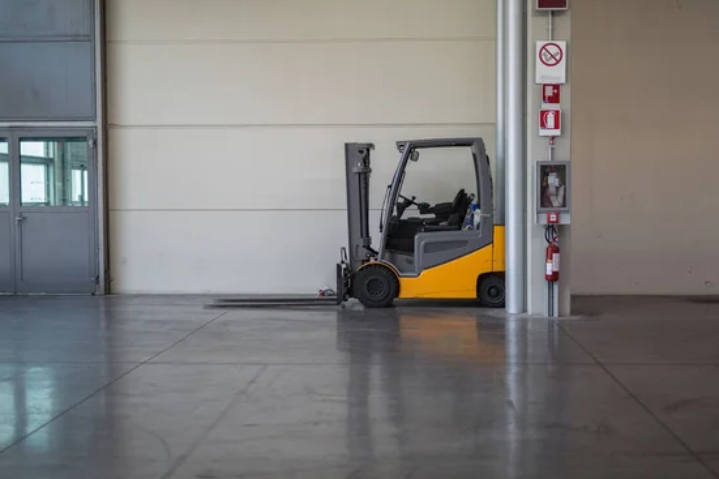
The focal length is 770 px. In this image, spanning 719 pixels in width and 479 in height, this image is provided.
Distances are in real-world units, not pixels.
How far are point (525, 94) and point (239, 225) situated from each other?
5.15m

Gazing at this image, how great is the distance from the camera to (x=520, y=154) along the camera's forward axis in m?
9.65

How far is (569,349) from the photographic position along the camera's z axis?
734cm

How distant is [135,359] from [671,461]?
4761 millimetres

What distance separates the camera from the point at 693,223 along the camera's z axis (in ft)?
39.8

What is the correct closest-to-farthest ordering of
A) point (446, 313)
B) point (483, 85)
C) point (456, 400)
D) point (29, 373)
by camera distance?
point (456, 400), point (29, 373), point (446, 313), point (483, 85)

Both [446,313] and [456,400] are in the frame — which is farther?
[446,313]

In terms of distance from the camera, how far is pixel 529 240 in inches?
374

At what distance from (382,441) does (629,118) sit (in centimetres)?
928

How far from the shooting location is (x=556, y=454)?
13.7 feet

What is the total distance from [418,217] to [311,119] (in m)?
2.44

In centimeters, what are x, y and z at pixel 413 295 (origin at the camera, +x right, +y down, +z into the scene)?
(72, 76, 1032)

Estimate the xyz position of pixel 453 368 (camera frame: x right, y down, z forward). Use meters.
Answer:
(0.80, 1.09, 6.48)

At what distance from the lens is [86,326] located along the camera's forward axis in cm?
909

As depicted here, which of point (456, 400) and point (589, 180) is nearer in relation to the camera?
point (456, 400)

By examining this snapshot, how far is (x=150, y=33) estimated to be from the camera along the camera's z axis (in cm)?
1247

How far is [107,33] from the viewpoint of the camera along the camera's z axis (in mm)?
12525

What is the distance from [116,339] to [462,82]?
22.2ft

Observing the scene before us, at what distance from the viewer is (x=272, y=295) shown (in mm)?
12285

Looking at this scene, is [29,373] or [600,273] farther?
[600,273]

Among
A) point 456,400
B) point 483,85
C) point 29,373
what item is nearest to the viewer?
point 456,400

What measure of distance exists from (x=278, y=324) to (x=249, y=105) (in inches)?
182

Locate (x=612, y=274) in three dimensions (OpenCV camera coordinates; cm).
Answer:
(405, 56, 1220)
